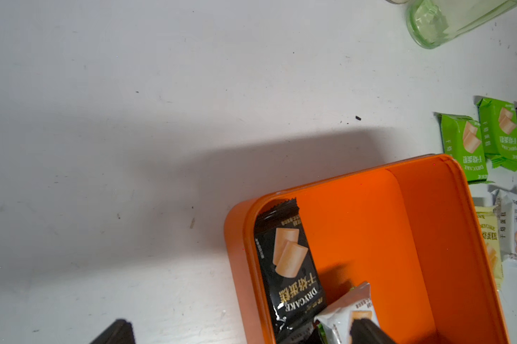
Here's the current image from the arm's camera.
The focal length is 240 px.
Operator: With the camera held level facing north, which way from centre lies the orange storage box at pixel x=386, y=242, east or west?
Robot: east
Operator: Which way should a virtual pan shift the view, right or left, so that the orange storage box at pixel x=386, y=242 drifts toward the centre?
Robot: right
